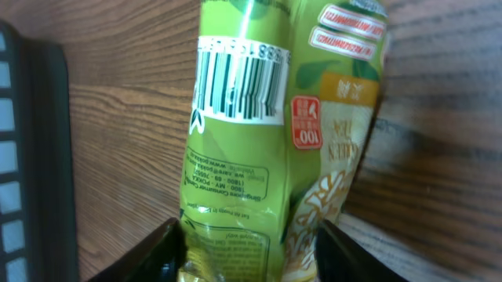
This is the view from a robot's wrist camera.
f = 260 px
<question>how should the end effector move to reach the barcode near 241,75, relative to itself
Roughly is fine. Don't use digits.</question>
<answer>Left by two millimetres, up by fifty-eight millimetres, back by three millimetres</answer>
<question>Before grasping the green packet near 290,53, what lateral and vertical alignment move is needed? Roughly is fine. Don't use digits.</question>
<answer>Right by thirteen millimetres, up by sixty-three millimetres</answer>
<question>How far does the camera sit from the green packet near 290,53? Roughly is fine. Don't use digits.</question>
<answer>Seventy-six millimetres</answer>
